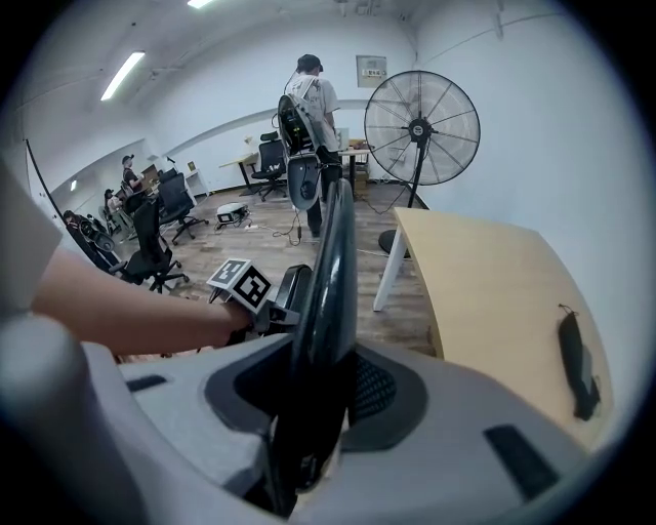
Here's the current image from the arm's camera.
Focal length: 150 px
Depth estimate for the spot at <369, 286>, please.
around 1236 millimetres
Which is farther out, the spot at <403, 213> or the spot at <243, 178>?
the spot at <243, 178>
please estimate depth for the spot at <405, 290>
around 1167 millimetres
